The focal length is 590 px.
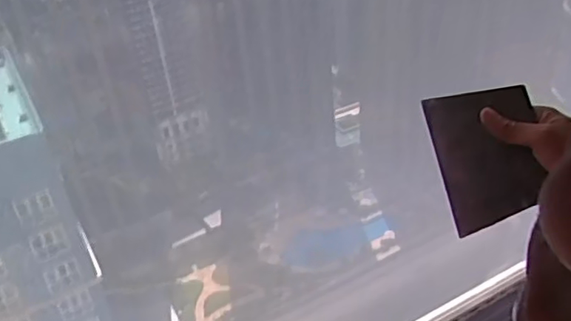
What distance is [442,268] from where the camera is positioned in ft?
4.694

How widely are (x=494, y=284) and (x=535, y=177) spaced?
2.985 ft

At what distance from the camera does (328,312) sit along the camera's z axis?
1417 mm

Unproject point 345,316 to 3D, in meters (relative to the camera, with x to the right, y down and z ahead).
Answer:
(0.145, 0.376, 1.415)

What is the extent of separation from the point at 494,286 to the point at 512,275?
4.9cm

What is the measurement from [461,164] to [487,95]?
0.072 metres

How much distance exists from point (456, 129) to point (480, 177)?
0.052 m

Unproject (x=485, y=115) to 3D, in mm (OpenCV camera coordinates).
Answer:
(191, -43, 563)

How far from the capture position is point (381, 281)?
4.714 ft

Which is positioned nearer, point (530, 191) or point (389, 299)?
point (530, 191)

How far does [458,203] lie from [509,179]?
0.052 meters

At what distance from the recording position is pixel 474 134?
0.574 meters

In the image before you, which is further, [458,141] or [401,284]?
[401,284]

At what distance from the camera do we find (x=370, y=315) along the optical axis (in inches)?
55.60

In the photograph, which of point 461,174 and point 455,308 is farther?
point 455,308

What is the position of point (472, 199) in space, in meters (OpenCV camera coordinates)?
(0.180, 0.037, 0.564)

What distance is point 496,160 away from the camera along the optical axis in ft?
1.847

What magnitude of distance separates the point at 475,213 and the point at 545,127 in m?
0.100

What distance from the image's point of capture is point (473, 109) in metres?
0.577

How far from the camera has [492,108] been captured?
0.562m

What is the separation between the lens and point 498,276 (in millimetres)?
1391
